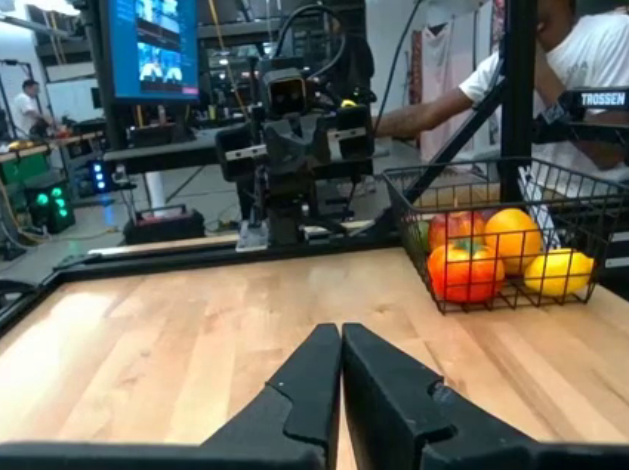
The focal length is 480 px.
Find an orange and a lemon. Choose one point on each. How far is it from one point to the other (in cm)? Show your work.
Orange: at (512, 234), depth: about 53.7 cm
Lemon: at (558, 271), depth: about 51.9 cm
Offset across the image: about 5.9 cm
Depth offset = 53.7 - 51.9 = 1.8 cm
Straight-line distance = sqrt(offset across the image^2 + depth offset^2) = sqrt(5.9^2 + 1.8^2) = 6.2 cm
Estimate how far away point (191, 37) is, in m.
1.599
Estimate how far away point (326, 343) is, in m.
0.095
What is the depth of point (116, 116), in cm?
132.9
